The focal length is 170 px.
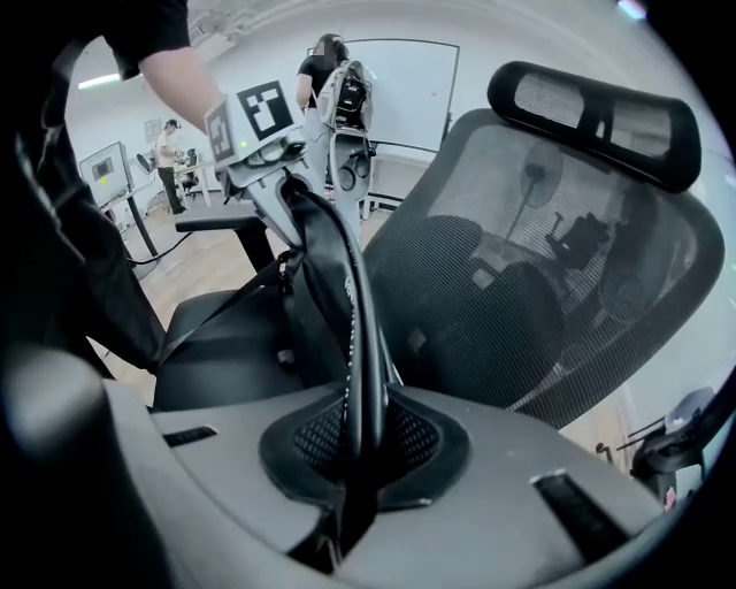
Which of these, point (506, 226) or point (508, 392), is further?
point (506, 226)

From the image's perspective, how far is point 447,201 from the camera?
27.2 centimetres

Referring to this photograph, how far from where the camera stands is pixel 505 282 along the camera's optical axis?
18.7 cm

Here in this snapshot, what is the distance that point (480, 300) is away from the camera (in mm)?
209

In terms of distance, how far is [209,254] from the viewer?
1.26m

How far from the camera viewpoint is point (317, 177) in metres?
0.21

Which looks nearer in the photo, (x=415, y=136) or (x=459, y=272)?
(x=459, y=272)

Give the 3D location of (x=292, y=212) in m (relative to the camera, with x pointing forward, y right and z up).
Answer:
(0.211, -0.101, 0.104)

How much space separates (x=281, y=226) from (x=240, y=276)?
125.3 cm

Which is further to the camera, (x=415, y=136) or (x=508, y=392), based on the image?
(x=415, y=136)

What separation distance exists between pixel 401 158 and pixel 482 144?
1.57 metres

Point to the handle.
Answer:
(369,329)

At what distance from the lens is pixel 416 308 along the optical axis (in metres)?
0.29

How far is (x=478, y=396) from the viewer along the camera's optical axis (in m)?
0.18

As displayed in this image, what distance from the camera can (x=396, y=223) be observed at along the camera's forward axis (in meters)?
0.35

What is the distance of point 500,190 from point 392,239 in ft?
0.70

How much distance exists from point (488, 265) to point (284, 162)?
29.3 cm

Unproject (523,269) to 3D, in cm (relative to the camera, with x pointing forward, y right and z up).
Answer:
(17.1, 19.3, 2.5)
